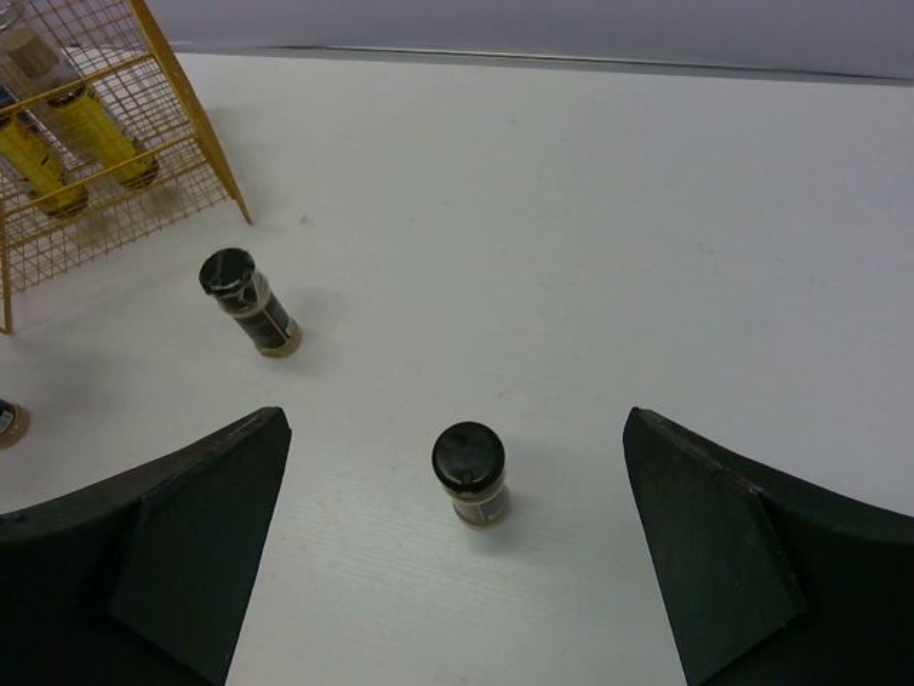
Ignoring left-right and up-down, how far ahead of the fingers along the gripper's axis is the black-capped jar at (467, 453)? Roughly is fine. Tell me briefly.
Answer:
8 cm in the pointing direction.
